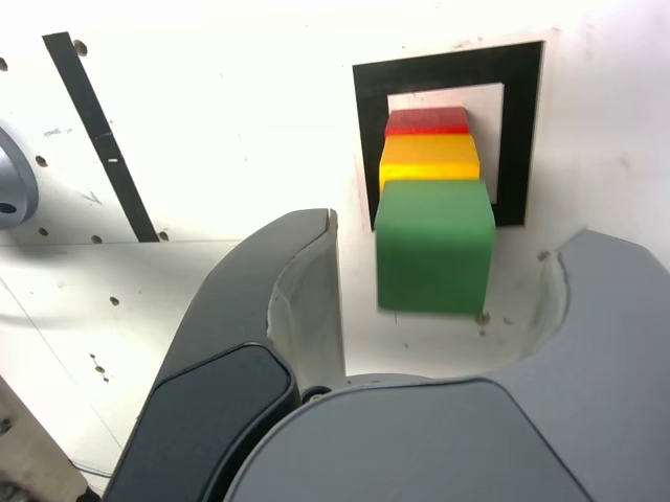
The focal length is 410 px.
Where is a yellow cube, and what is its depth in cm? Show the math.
Position in the image: (412, 156)
Edges: (380, 165), (475, 151)
Apparent size = √((475 - 380)² + (165 - 151)²) = 96 px
Physical size ≈ 4.2 cm
Distance = focal length · physical size / apparent size = 410 · 4.2 / 96 = 17.9 cm
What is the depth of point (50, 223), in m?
0.336
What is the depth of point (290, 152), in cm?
26.1
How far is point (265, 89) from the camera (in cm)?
24.2
